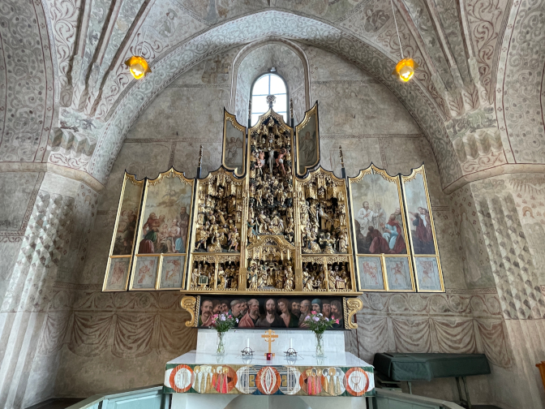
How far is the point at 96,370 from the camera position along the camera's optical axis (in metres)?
7.60

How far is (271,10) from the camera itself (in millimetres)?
9922

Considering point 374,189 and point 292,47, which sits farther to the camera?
point 292,47

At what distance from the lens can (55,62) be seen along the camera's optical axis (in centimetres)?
789

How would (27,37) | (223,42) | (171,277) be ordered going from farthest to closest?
(223,42)
(27,37)
(171,277)

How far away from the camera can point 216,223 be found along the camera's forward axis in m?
7.30

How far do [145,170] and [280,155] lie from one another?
4.56m

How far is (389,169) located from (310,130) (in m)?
2.90

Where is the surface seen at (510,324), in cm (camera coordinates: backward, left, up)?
(-682, -544, -274)

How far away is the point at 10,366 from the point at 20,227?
3.09m

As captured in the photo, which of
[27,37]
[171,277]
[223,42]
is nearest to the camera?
[171,277]

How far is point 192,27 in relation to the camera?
384 inches

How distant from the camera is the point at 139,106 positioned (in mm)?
9898

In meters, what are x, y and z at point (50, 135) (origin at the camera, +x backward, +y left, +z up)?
(-7.92, 5.90, 1.84)

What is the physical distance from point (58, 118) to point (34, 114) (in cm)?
78

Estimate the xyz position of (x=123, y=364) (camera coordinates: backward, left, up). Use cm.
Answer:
(-763, 381, -410)

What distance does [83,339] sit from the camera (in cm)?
786

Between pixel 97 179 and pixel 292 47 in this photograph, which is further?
pixel 292 47

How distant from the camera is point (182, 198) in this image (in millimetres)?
7246

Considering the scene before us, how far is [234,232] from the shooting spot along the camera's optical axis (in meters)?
7.05

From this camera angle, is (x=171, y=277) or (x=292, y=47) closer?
(x=171, y=277)

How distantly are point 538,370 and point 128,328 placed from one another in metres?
9.57

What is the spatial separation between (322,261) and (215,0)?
895 centimetres
